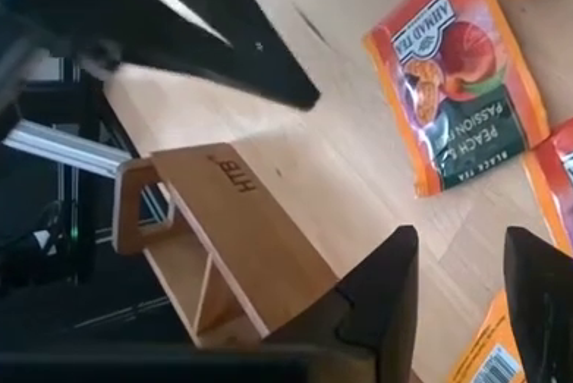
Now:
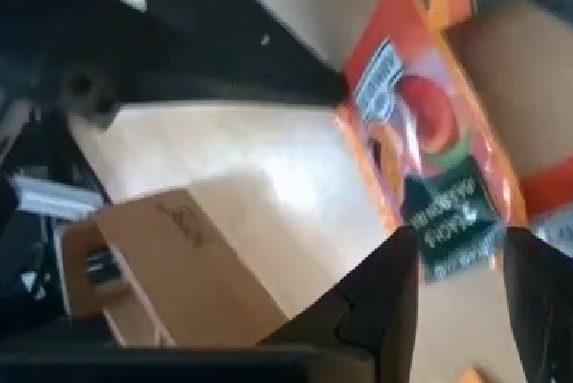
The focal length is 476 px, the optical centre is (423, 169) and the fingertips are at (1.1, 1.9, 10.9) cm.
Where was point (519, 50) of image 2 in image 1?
out of view
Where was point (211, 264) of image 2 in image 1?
[256, 208]
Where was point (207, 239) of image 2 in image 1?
[251, 187]
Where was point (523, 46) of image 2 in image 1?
out of view
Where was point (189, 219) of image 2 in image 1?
[235, 169]
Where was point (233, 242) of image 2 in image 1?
[273, 191]
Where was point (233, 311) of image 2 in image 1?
[277, 252]
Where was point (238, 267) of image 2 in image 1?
[278, 213]
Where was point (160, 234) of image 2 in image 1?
[211, 179]
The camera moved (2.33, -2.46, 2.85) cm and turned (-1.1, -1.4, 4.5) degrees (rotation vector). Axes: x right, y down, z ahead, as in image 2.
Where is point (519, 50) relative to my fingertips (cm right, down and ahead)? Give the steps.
Match in image 1: out of view, so can't triangulate
Estimated depth ≈ 11.7 cm
Right of the camera = (x - centre x) · depth / focal length = (519 - 423) · 11.7 / 476 = 2.4 cm
Down from the camera = (y - centre y) · depth / focal length = (50 - 169) · 11.7 / 476 = -2.9 cm
From the fingertips = (right, down, depth) - fingertips = (2.4, -2.9, 11.7) - (1.1, 1.9, 10.9) = (1.3, -4.8, 0.8) cm
Would the fingertips close on that exact spot? no
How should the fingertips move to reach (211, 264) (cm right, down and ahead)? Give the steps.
Match in image 1: (256, 208)
Lens distortion: small
Without the rotation = (256, 208) rotated by (1.1, 1.4, -4.5) degrees = (272, 211)
Shift in x = 272 - 211 = 61 px
Pixels from centre = 272 - 423 = -151 px
Depth = (focal length · move right - pixels from centre · move ahead) / shift = (476 · 2.33 - (-151) · 2.85) / 61 = (1109.08 - (-430.35)) / 61 = 1539.43 / 61 = 25.2 cm
Right of the camera = (x - centre x) · depth / focal length = (211 - 423) · 25.2 / 476 = -11.2 cm
Down from the camera = (y - centre y) · depth / focal length = (264 - 169) · 25.2 / 476 = 5.0 cm
From the fingertips = (right, down, depth) - fingertips = (-11.2, 5.0, 25.2) - (1.1, 1.9, 10.9) = (-12.3, 3.1, 14.3) cm
Would the fingertips close on that exact spot? no
